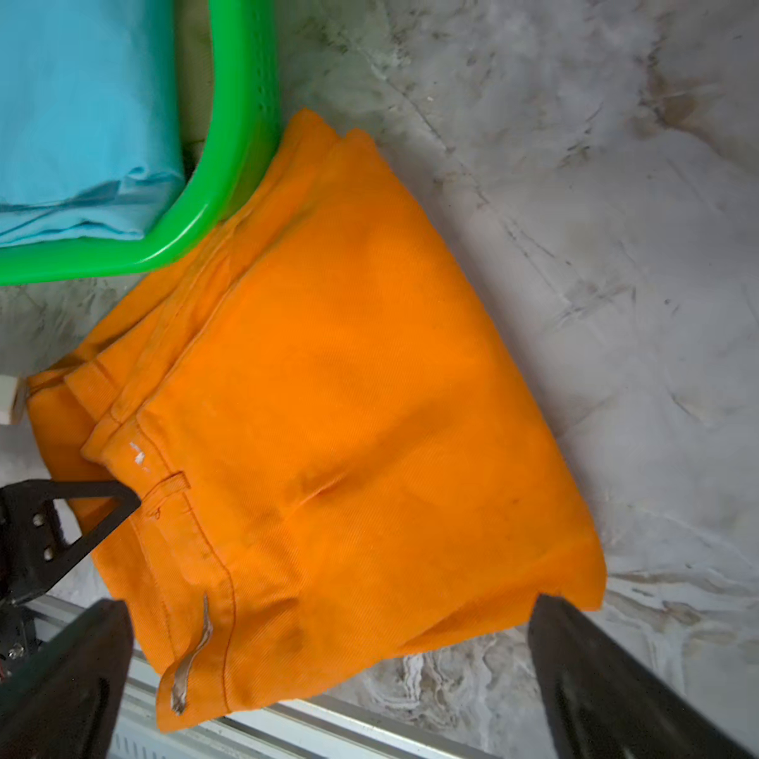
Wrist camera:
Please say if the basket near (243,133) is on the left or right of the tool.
left
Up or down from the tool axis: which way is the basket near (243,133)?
up
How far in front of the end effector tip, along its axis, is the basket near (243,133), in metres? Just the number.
0.110
